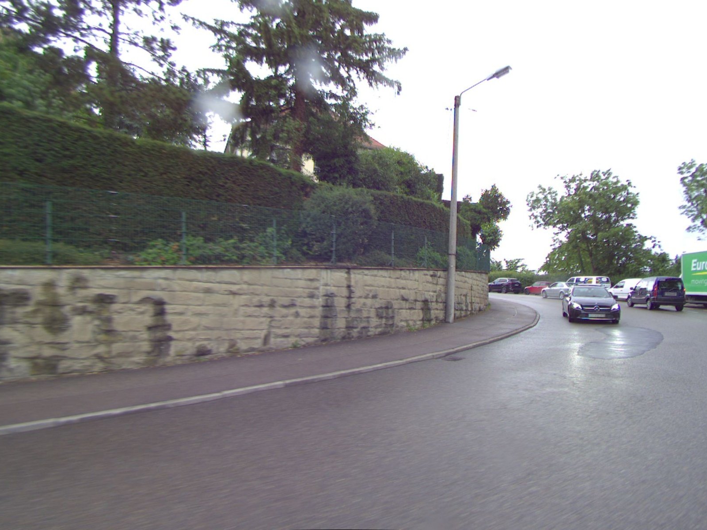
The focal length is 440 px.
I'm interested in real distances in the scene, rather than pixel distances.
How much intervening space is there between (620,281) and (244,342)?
35136mm

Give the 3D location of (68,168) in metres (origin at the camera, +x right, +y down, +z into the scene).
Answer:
(-5.09, -1.66, 7.70)

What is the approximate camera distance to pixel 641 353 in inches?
371

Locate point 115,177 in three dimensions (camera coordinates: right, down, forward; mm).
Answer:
(-4491, -1590, 8167)

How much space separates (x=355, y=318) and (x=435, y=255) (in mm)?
5667

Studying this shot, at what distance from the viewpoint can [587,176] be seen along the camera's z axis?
44.1 m

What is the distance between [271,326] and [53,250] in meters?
4.27

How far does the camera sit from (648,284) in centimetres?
2444

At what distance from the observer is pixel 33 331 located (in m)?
6.80

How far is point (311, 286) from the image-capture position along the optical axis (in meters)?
10.5

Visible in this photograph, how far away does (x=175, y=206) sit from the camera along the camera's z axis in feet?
28.9

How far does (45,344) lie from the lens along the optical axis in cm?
684

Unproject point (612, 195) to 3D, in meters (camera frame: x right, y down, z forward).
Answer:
(24.74, -6.35, 42.03)

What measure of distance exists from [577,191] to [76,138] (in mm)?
46320

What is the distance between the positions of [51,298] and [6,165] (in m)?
2.29

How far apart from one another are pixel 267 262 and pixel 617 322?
1394cm

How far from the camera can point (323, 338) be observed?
1072 centimetres

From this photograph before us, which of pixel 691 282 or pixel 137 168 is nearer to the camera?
pixel 137 168

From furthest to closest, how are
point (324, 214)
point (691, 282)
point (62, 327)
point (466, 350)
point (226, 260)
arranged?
point (691, 282) → point (324, 214) → point (466, 350) → point (226, 260) → point (62, 327)

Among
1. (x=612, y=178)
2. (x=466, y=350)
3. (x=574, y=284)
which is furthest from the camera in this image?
(x=612, y=178)

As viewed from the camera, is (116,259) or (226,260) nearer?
(116,259)

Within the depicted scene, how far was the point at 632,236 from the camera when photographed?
135 ft

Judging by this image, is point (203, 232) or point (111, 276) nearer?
point (111, 276)
